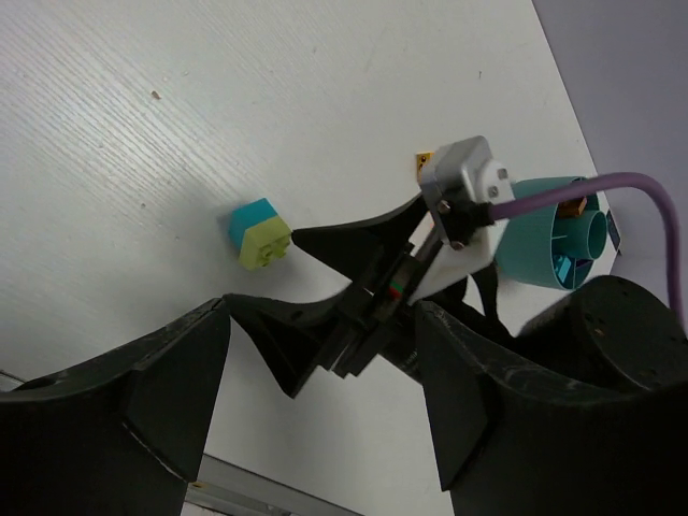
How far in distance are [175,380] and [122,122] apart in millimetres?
254

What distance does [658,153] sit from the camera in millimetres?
696

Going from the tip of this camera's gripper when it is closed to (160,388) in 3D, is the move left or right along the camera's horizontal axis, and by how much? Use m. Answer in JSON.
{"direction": "left", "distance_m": 0.034}

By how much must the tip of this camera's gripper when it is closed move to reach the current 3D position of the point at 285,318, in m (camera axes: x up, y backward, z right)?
(-0.015, -0.085, -0.023)

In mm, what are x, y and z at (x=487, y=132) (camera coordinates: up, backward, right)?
(172, -558, 201)

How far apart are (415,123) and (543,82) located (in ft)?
0.987

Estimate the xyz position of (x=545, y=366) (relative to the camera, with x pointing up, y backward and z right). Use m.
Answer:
(-0.048, -0.195, 0.098)

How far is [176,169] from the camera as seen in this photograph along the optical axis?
1.045 feet

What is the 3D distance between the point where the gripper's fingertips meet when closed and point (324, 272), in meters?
0.266

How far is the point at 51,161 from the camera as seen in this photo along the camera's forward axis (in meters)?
0.270

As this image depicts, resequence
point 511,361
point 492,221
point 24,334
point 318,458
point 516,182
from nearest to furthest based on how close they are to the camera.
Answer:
1. point 511,361
2. point 492,221
3. point 24,334
4. point 318,458
5. point 516,182

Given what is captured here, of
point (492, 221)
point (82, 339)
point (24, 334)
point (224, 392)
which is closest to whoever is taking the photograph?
point (492, 221)

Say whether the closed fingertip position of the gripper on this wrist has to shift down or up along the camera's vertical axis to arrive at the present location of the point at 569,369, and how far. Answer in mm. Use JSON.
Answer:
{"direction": "down", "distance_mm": 30}

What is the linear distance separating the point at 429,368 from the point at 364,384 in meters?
0.354

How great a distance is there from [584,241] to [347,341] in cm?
42.3

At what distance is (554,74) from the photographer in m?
0.652

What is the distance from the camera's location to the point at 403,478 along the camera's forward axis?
526 millimetres

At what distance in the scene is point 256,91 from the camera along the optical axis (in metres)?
0.352

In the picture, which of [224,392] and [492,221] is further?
[224,392]

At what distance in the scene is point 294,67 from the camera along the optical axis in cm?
37.1

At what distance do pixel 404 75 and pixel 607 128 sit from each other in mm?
459

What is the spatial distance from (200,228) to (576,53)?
0.622 m

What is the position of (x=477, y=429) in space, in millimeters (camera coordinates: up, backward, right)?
(-33, -83, 28)

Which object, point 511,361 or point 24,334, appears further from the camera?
point 24,334

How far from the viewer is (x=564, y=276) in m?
0.544

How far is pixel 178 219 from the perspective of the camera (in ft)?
1.062

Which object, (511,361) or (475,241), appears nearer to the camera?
(511,361)
